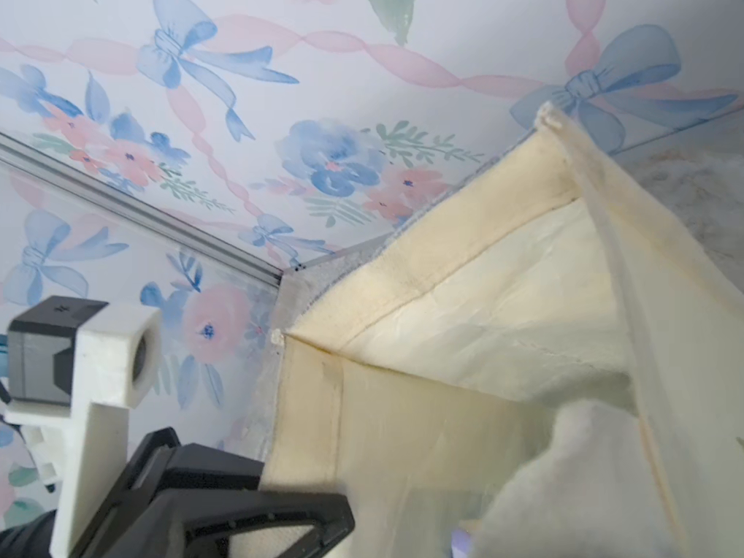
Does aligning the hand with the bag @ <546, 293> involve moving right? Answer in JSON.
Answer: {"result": true}
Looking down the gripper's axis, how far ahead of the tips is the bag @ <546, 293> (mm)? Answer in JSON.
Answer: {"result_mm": 96}
